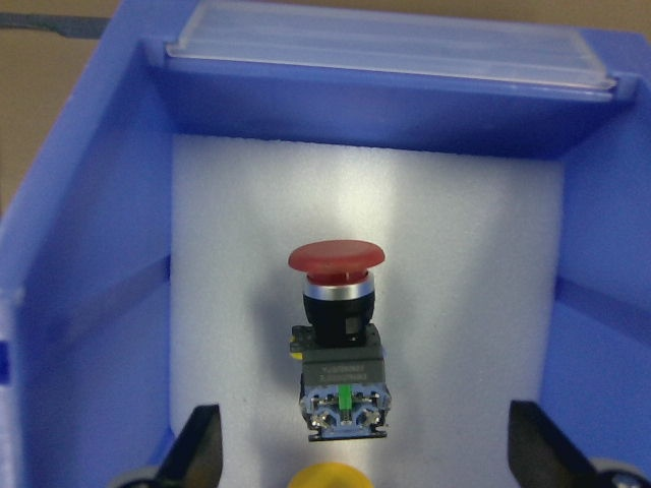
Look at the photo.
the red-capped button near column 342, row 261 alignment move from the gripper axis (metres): left by 0.006 / up by 0.049
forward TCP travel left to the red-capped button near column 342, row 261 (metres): 0.022
